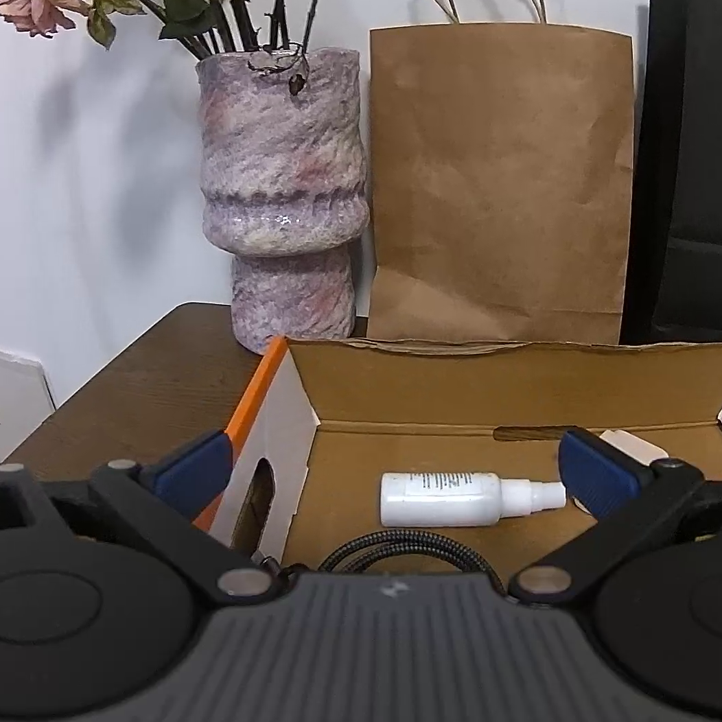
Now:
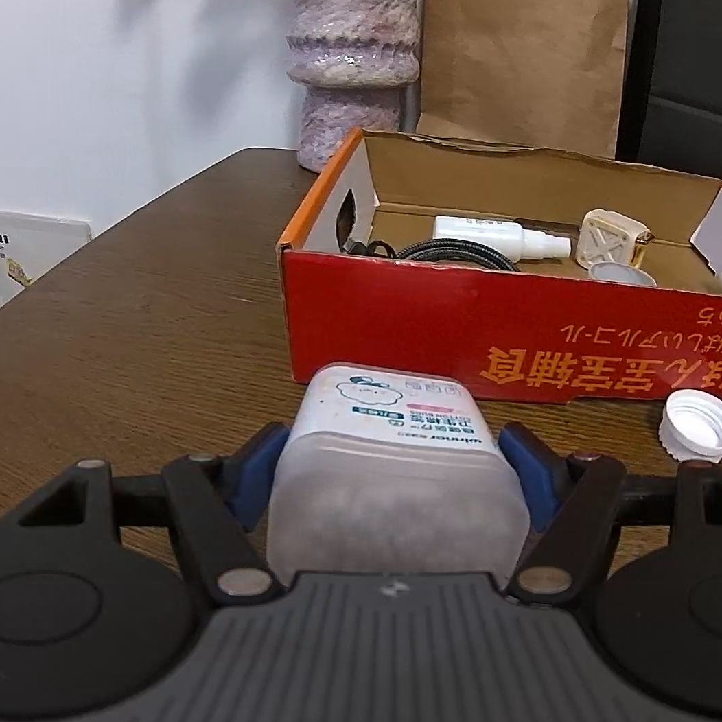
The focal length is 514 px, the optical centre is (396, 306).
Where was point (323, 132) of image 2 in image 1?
[255, 307]
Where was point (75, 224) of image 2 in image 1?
[28, 364]
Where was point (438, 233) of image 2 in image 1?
[383, 510]
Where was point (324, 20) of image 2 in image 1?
[234, 170]
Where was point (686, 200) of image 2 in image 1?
[715, 371]
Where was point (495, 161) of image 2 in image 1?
[465, 363]
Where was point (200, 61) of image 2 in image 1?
[125, 196]
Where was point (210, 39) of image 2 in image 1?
[132, 171]
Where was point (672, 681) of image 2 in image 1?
on the gripper
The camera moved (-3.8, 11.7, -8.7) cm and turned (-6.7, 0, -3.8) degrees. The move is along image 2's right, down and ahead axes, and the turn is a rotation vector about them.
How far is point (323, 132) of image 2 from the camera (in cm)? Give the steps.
Match in image 1: (255, 307)
Lens distortion: too large to triangulate
Depth by eye ≈ 48.1 cm
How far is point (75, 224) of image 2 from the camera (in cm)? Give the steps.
Match in image 1: (28, 364)
Lens distortion: too large to triangulate
Depth by eye ≈ 75.4 cm
